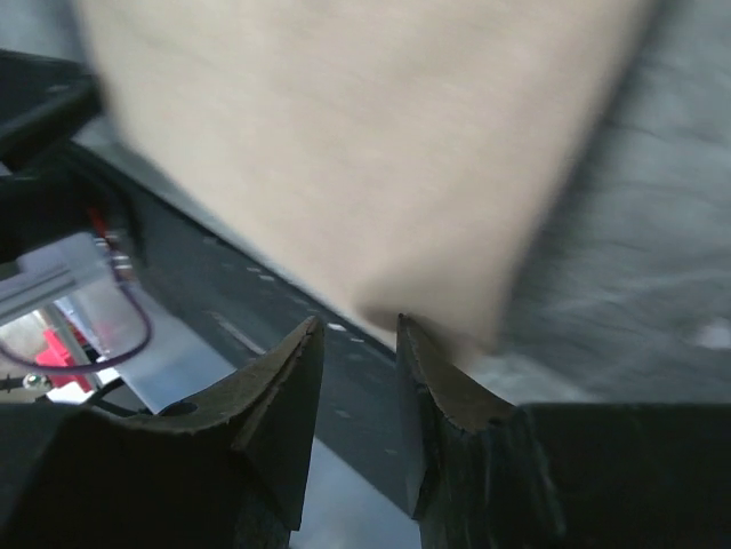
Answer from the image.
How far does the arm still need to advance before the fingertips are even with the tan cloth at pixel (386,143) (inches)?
1.6 in
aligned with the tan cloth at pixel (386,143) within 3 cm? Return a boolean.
False
